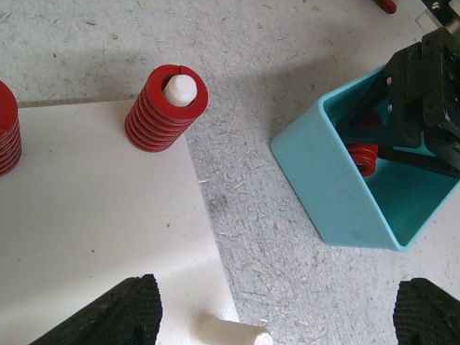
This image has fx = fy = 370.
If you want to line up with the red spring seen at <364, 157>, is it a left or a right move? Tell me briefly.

Right for the red spring seen at <364, 157>.

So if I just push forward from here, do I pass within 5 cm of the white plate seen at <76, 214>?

No.

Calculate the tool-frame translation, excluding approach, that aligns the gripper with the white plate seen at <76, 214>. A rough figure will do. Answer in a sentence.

Move the gripper 10 cm left and 3 cm down.

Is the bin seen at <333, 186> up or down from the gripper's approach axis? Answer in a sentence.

In gripper coordinates, the vertical direction toward the bin seen at <333, 186> is down.

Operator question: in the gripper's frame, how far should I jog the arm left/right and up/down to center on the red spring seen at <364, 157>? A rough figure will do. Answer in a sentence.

To line the gripper up with the red spring seen at <364, 157> in its own frame, it should move 6 cm right and 3 cm down.

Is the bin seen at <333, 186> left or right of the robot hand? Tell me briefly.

Right, judging by the image.

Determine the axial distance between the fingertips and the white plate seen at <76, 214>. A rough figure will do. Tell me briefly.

8 cm from the fingertips.

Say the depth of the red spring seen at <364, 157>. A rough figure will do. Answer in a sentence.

I'd say 25 cm.

